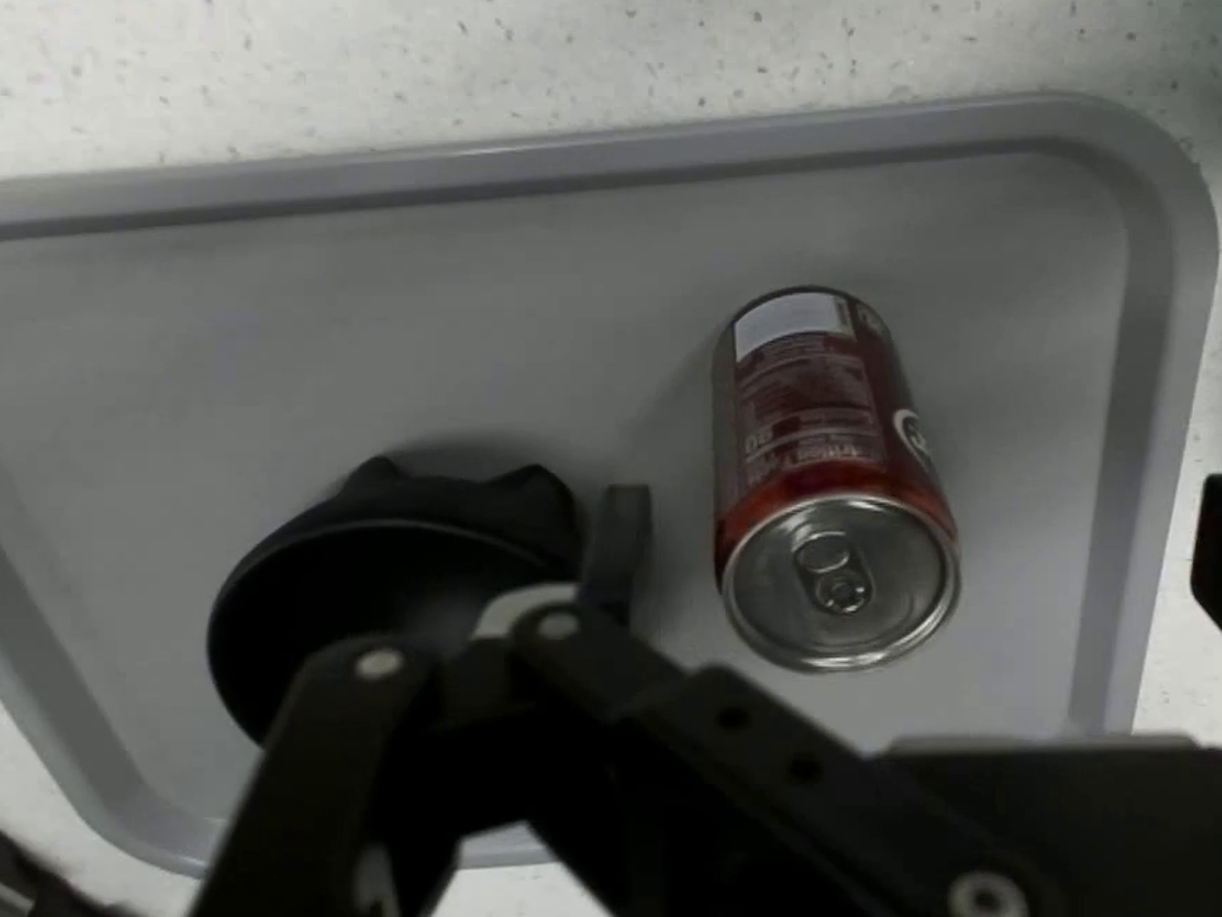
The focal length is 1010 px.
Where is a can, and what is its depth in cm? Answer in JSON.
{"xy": [831, 472], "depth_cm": 22.3}
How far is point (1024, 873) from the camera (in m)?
0.070
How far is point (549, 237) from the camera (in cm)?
29.3
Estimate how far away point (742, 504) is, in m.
0.230
